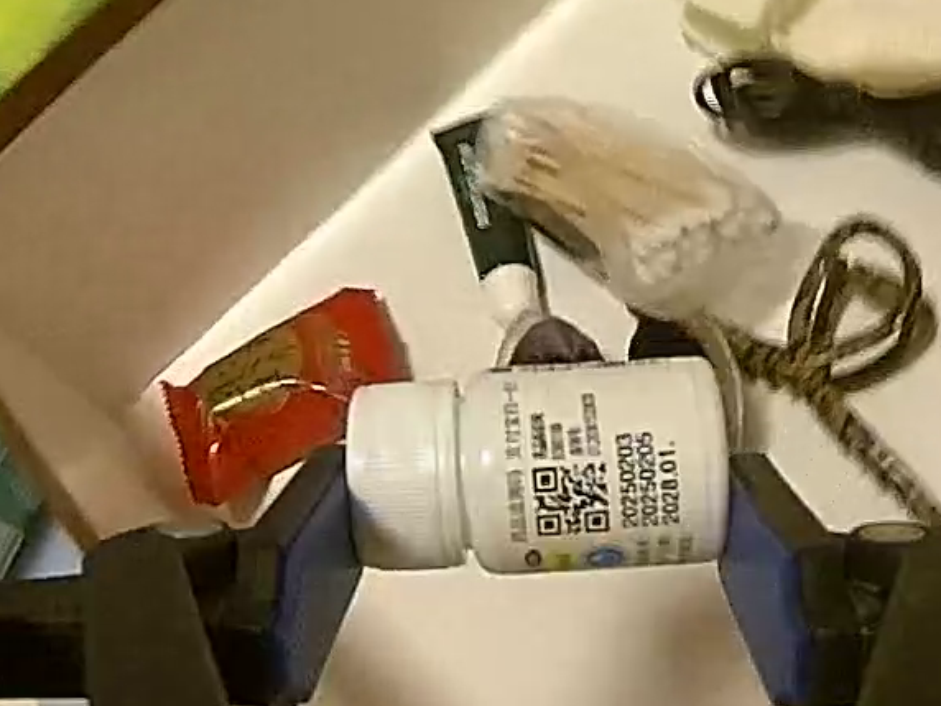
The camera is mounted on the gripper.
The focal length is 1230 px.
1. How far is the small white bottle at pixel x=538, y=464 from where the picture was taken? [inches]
About 5.5in
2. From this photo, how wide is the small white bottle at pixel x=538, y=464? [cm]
About 2.4cm
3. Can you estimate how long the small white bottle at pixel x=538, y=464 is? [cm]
About 4.4cm
